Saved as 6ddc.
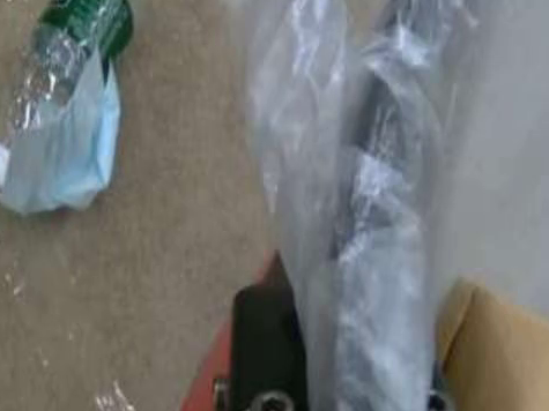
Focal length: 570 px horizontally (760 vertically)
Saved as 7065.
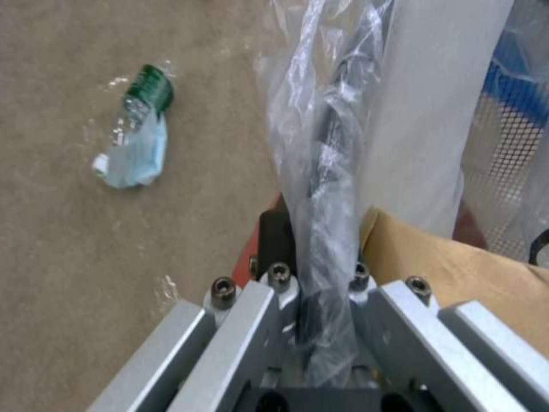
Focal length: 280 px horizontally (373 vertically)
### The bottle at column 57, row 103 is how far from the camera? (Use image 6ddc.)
Approximately 39.7 cm

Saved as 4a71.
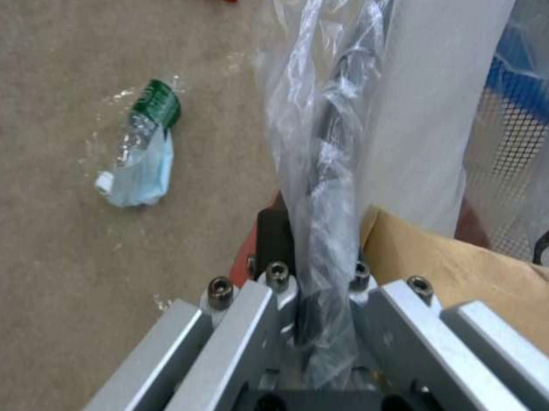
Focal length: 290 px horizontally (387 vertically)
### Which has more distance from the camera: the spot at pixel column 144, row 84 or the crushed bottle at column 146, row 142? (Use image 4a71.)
The spot at pixel column 144, row 84

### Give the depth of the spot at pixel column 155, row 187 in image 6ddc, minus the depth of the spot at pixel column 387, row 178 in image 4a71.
33.5 cm

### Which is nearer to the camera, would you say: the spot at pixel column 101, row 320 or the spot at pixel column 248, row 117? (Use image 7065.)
The spot at pixel column 101, row 320

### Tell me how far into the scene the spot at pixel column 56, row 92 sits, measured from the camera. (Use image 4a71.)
Approximately 44.5 cm

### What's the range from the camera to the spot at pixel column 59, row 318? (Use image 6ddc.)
Approximately 40.2 cm

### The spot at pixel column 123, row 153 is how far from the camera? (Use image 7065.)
Approximately 37.6 cm

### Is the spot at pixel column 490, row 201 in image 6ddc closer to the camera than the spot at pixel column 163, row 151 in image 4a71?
Yes

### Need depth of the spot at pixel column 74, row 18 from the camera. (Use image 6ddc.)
Approximately 42.8 cm

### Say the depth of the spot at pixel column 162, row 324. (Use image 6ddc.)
Approximately 42.1 cm

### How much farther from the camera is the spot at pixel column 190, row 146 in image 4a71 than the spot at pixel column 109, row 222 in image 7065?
7.6 cm

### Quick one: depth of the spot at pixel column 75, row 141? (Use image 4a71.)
Approximately 42.7 cm

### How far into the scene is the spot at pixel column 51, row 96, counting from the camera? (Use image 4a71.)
Approximately 44.0 cm

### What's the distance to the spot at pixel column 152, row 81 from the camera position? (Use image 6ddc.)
Approximately 49.9 cm

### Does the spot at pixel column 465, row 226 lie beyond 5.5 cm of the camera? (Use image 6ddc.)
Yes

